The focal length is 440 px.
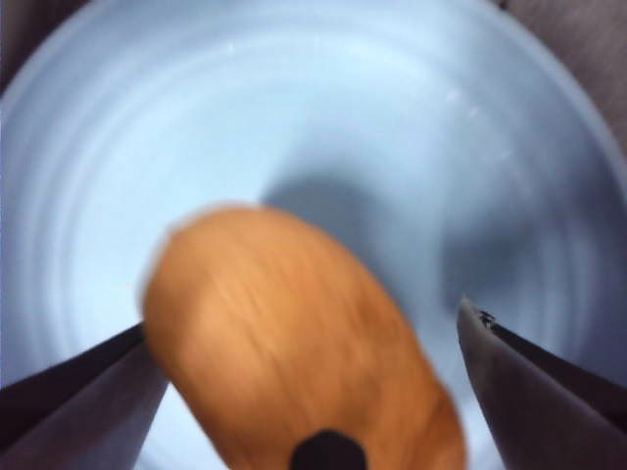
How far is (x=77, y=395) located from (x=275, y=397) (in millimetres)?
33

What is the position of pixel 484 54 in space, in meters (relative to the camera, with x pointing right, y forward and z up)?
(0.042, 0.114, 0.046)

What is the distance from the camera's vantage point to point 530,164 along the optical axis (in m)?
0.125

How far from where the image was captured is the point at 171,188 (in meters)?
0.150

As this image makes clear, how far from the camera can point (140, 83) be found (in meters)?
0.139

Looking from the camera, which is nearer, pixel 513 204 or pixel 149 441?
pixel 149 441

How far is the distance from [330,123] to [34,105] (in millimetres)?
91

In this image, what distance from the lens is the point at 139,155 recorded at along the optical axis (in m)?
0.148

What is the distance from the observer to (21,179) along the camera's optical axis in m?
0.147

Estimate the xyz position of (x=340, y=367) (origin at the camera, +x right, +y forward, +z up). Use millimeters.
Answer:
(4, 88, -27)

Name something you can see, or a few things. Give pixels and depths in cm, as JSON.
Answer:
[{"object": "plate", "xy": [393, 117], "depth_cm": 13.6}, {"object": "potato", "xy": [294, 342], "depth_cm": 9.0}]

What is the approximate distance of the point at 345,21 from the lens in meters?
0.122

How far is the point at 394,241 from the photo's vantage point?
0.465 feet

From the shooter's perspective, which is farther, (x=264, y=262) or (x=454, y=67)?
(x=454, y=67)

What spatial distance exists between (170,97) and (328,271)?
0.083m

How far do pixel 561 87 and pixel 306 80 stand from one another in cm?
7.0

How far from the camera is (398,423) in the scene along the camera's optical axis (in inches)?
2.64
